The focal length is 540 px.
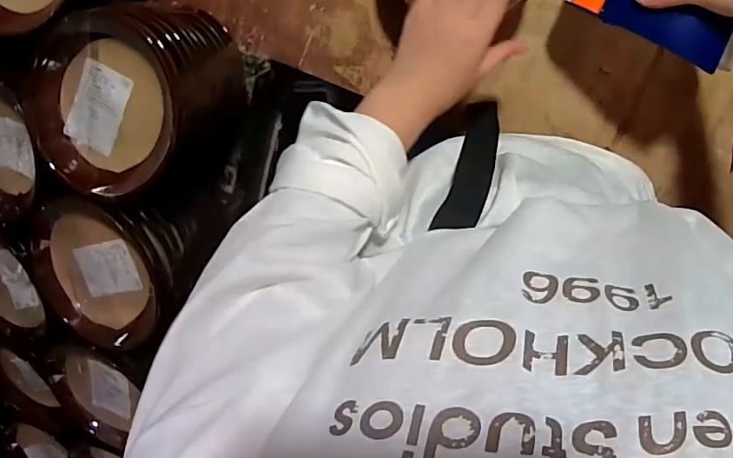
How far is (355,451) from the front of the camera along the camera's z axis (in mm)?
205

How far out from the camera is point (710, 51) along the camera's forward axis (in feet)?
1.157

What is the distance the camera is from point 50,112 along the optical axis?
0.369 metres

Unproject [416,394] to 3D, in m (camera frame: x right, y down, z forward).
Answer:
(0.019, 0.069, 0.213)

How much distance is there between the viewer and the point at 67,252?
445mm

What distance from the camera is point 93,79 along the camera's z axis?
387 mm

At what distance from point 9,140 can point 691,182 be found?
0.743m

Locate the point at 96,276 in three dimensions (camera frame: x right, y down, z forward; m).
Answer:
(-0.256, 0.054, 0.460)

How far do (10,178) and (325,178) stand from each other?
0.334 metres

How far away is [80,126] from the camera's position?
40.0 cm

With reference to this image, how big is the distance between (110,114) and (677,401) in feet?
1.405

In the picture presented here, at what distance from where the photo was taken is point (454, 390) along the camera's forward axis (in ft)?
0.689

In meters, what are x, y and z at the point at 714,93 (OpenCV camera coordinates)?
(0.399, -0.143, 0.504)

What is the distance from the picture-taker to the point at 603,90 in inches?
20.51

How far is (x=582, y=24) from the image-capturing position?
0.501 meters

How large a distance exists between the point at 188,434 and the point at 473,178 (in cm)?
29.3

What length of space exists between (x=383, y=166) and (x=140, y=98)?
0.204m
